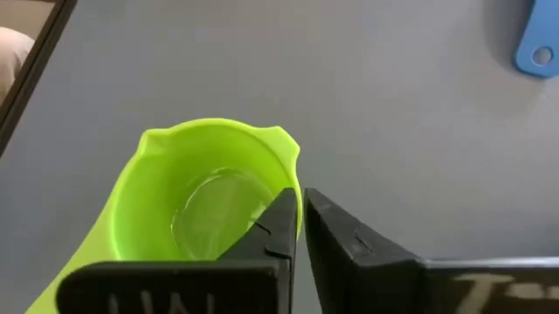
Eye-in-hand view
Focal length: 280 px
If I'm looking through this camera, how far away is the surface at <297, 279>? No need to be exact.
0.15 meters

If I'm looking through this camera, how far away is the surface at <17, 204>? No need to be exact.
0.17 meters

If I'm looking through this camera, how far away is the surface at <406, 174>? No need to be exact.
0.17 meters

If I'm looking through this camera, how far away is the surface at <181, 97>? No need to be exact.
0.19 meters

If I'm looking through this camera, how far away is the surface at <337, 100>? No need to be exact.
0.18 meters

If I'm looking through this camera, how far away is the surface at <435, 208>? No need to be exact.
0.16 meters

